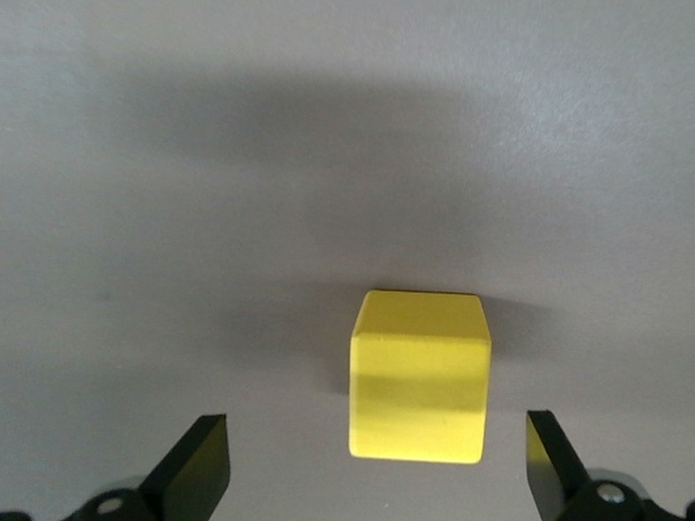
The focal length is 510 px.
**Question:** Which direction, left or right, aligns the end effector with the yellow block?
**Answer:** Right

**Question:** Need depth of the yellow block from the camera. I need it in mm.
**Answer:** ~179 millimetres

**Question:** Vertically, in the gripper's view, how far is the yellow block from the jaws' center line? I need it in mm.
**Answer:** Up: 20 millimetres

